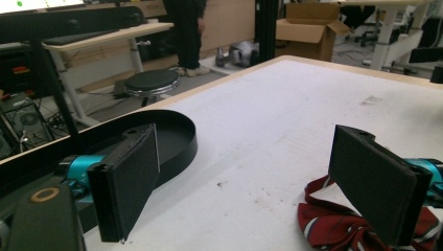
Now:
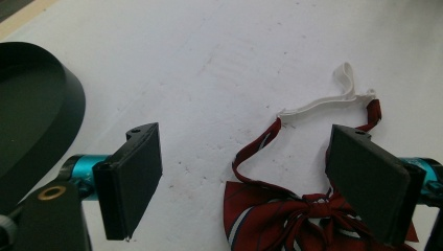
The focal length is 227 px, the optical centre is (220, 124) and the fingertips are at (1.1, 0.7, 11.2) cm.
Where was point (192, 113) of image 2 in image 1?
[271, 163]
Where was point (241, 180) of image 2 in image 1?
[309, 203]
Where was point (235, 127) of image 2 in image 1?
[304, 174]
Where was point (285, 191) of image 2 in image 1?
[347, 210]
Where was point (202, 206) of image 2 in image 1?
[280, 217]
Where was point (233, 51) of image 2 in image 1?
[300, 134]
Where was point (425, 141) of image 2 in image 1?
out of view
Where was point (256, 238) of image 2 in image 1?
[326, 235]
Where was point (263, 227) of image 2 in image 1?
[331, 229]
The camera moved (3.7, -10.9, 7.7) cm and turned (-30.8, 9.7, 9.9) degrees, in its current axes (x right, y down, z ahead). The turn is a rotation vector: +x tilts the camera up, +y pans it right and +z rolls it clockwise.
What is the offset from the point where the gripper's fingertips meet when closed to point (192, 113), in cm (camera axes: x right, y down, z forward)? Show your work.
Match in image 1: (271, 163)
Lens distortion: small
Corrected for the turn = (271, 163) rotated by (30.8, -9.7, -9.9) degrees = (228, 31)
Shift in y = 31 - 113 = -82 px
Pixels from centre = 31 - 124 = -93 px
Depth = (focal length * move down - pixels from centre * move ahead) / shift = (227 * (-10.9) - (-93) * 7.7) / (-82) = (-2474.3 - (-716.1)) / (-82) = -1758.2 / (-82) = 21.4 cm
Right of the camera = (x - centre x) * depth / focal length = (192 - 220) * 21.4 / 227 = -2.6 cm
Down from the camera = (y - centre y) * depth / focal length = (113 - 124) * 21.4 / 227 = -1.0 cm
Offset = (right, down, depth) - fingertips = (-2.6, -1.0, 21.4) - (1.1, 0.7, 11.2) = (-3.7, -1.7, 10.2) cm
Between the fingers? no
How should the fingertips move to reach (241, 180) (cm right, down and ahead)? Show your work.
Match in image 1: (309, 203)
Lens distortion: small
Corrected for the turn = (309, 203) rotated by (30.8, -9.7, -9.9) degrees = (266, 65)
Shift in y = 65 - 180 = -115 px
Pixels from centre = 65 - 124 = -59 px
Depth = (focal length * move down - pixels from centre * move ahead) / shift = (227 * (-10.9) - (-59) * 7.7) / (-115) = (-2474.3 - (-454.3)) / (-115) = -2020 / (-115) = 17.6 cm
Right of the camera = (x - centre x) * depth / focal length = (241 - 220) * 17.6 / 227 = 1.6 cm
Down from the camera = (y - centre y) * depth / focal length = (180 - 124) * 17.6 / 227 = 4.3 cm
Offset = (right, down, depth) - fingertips = (1.6, 4.3, 17.6) - (1.1, 0.7, 11.2) = (0.5, 3.6, 6.4) cm
Between the fingers? no
